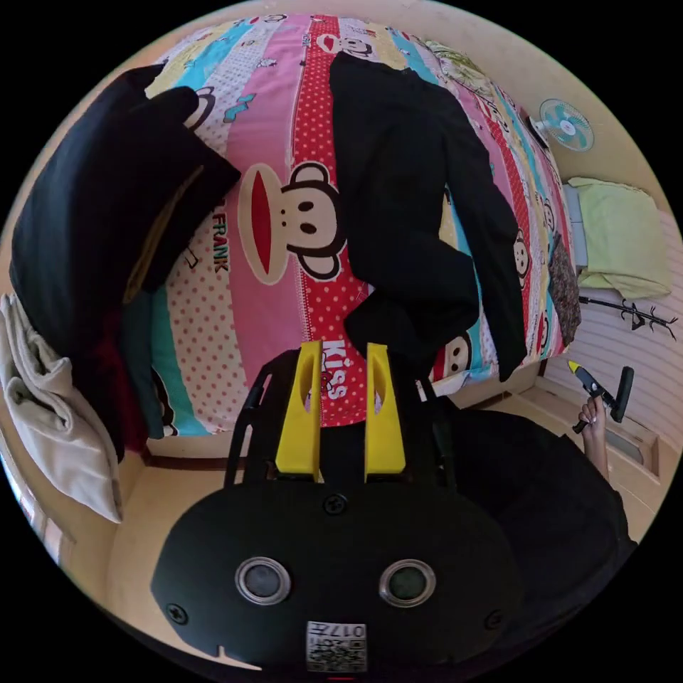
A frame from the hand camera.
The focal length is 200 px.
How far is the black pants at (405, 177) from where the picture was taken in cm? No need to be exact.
23 cm
